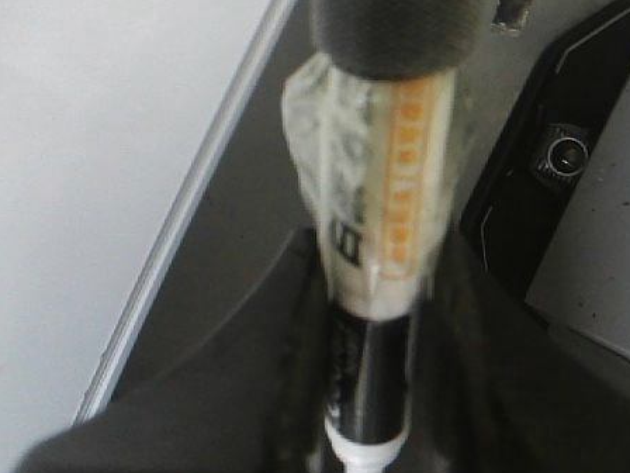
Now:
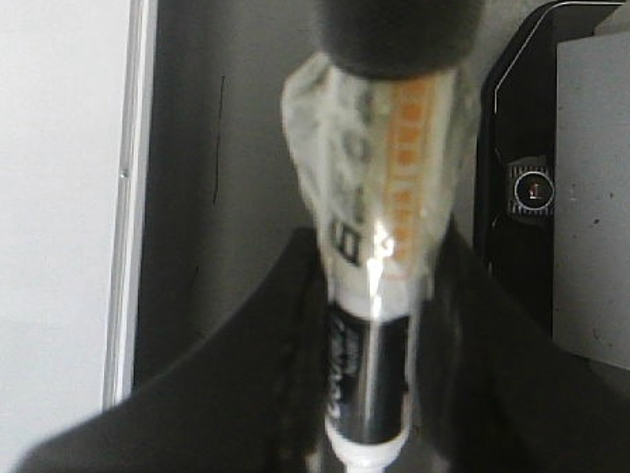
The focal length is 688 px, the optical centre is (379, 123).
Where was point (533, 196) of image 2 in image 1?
[566, 161]
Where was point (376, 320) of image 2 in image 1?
moved
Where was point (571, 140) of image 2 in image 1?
[627, 122]
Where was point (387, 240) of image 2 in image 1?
moved
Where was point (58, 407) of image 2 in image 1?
[161, 141]
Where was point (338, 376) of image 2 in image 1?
moved
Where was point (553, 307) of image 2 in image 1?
[539, 267]
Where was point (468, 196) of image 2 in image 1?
[488, 141]
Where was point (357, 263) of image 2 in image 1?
moved
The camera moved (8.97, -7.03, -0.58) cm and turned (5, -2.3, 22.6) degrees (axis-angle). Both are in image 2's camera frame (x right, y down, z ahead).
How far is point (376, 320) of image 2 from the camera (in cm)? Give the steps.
In image 1: it moved, so can't triangulate
Depth ≈ 9.2 cm
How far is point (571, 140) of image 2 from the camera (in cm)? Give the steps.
In image 1: (627, 122)
Lens distortion: small
Without the rotation = (627, 122) rotated by (-5, 2.3, -22.6) degrees = (649, 79)
Parallax in x = 649 - 571 = 78 px
Pixels from centre = 649 - 379 = 270 px
Depth = (focal length × move right - pixels from centre × move ahead) / parallax = (688 × 8.97 - 270 × (-0.58)) / 78 = (6171.36 - (-156.6)) / 78 = 6327.96 / 78 = 81.1 cm
